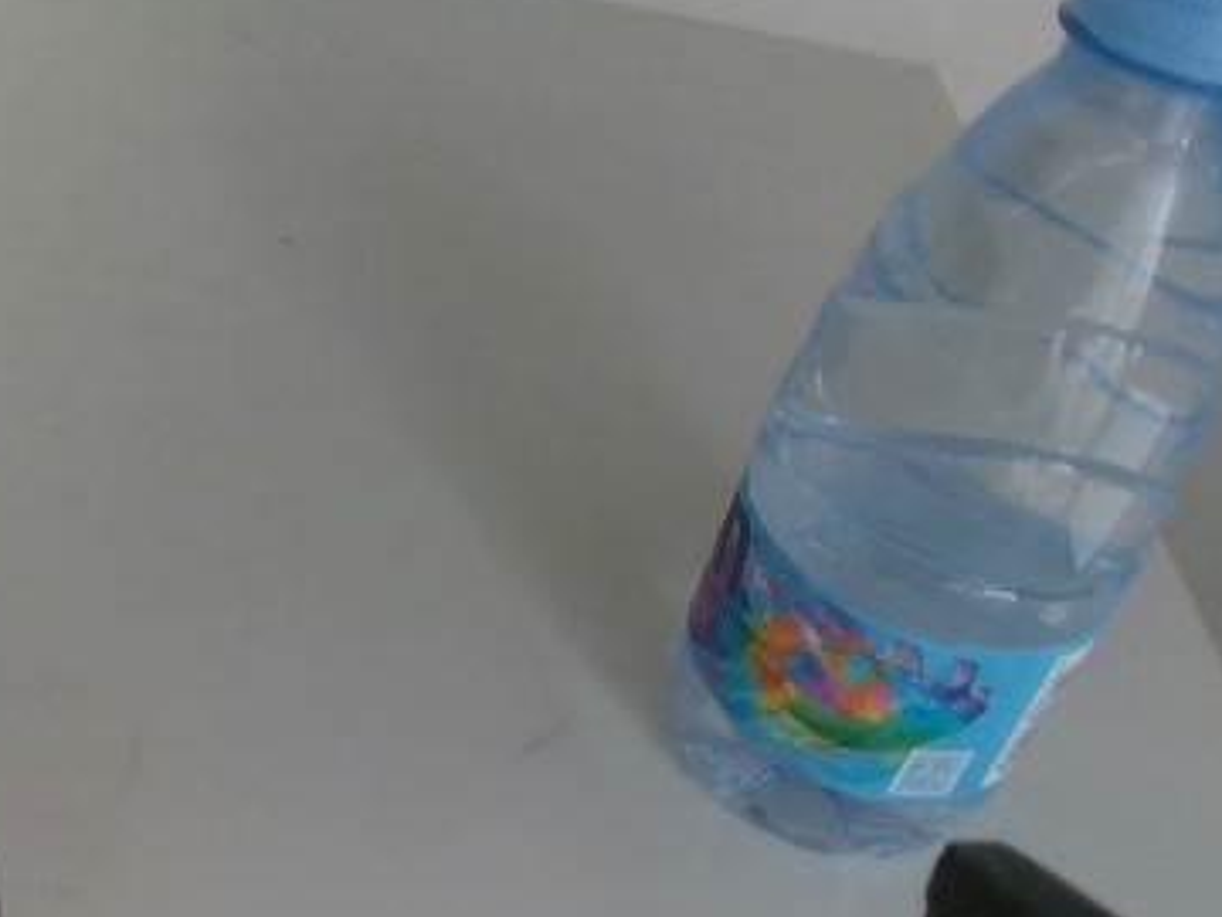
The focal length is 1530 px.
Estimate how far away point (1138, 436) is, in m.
0.226
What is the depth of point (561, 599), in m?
0.333
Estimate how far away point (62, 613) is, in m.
0.303
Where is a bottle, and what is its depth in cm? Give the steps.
Position in the image: (1003, 385)
Edge pixels: (844, 280), (1182, 468)
Apparent span = sqrt((1182 - 844)^2 + (468 - 280)^2) = 387 px
Physical span ≈ 5.8 cm
Distance from the camera = focal length * physical span / apparent span = 1530 * 5.8 / 387 = 22.9 cm
